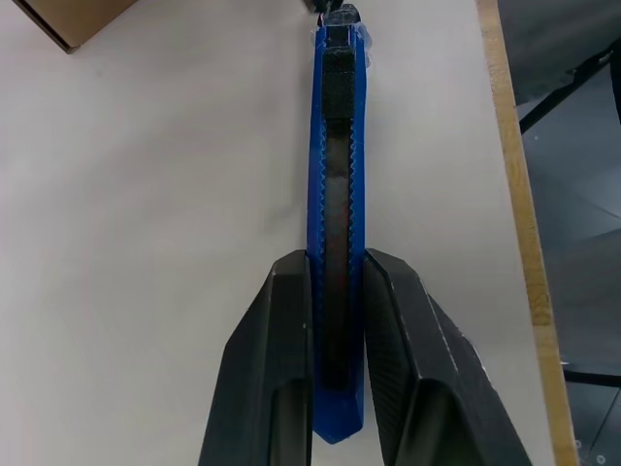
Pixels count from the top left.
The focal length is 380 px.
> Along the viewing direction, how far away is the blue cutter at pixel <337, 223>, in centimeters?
~9.5 centimeters
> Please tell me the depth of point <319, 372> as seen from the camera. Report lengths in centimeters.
~8.7 centimeters
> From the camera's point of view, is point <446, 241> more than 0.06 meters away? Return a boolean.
True
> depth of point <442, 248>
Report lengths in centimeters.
~10.7 centimeters
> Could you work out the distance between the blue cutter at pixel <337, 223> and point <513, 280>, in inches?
~2.0 inches
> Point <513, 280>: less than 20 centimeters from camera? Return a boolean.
True
